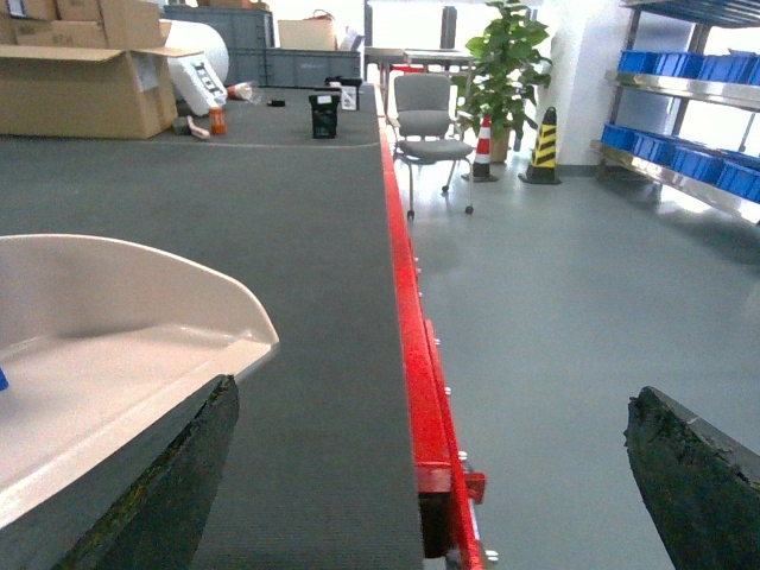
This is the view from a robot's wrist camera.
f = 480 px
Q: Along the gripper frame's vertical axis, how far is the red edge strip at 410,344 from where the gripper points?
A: down by 246 mm
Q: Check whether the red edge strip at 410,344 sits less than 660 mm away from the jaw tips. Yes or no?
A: yes
